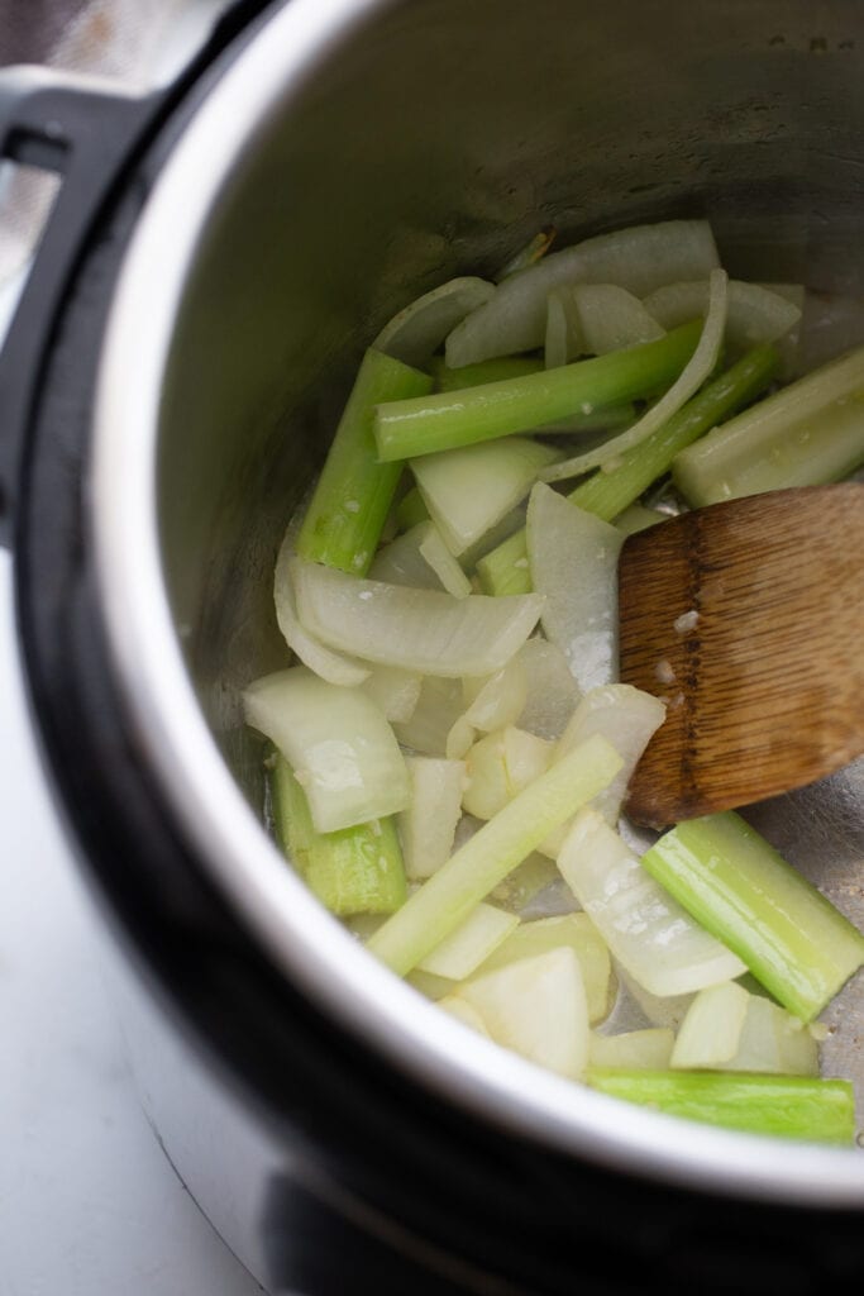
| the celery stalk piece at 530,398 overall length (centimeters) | 7.0 |
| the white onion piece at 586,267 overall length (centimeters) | 6.2 |
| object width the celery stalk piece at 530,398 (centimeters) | 1.1 |
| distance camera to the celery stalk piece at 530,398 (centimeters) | 40.5 |
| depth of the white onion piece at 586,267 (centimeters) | 41.6 |
